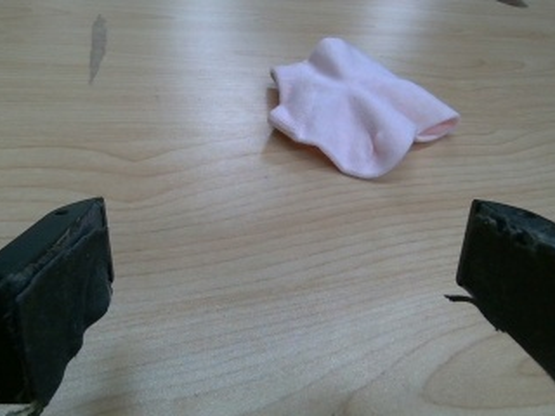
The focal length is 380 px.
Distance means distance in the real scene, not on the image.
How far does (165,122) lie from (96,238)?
4.80 inches

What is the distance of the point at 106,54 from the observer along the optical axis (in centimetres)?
22.0

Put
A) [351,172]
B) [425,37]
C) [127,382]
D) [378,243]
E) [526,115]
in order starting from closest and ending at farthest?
[127,382] → [378,243] → [351,172] → [526,115] → [425,37]

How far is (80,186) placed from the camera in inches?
5.82

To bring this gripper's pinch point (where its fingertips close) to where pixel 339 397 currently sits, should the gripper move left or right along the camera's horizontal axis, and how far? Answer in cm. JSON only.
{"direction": "right", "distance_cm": 1.8}

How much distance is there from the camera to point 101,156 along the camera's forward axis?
162mm

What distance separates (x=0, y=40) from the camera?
0.681 ft

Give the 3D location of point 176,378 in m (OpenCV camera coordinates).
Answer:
(-0.030, 0.050, 0.108)

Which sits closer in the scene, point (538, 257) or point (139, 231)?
point (538, 257)

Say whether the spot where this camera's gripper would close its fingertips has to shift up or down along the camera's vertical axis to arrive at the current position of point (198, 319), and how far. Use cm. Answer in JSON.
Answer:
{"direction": "down", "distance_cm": 2.9}

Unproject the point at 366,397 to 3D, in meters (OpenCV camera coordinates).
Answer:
(0.027, 0.058, 0.117)

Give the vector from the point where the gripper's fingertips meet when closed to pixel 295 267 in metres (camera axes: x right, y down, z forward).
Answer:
(0.007, 0.015, 0.030)

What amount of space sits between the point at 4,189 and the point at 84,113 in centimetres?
5.8

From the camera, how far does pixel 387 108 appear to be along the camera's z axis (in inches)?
7.97

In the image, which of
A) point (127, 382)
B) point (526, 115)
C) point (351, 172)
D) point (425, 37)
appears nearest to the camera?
point (127, 382)

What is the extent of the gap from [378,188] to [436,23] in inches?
10.74

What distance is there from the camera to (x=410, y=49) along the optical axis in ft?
1.038

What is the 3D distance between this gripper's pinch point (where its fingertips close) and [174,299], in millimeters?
43

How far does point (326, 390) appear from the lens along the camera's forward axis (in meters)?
0.116

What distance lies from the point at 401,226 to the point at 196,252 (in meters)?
0.091

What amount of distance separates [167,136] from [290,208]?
0.071m

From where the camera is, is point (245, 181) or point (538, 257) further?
point (245, 181)

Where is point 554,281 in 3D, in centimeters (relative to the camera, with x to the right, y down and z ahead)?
(5.0, 1.3, 7.2)

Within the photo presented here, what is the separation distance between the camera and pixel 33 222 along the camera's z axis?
0.132 m

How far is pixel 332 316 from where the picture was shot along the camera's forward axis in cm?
13.3

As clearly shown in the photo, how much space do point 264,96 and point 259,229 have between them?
10.3 centimetres

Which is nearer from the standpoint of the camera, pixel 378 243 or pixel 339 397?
pixel 339 397
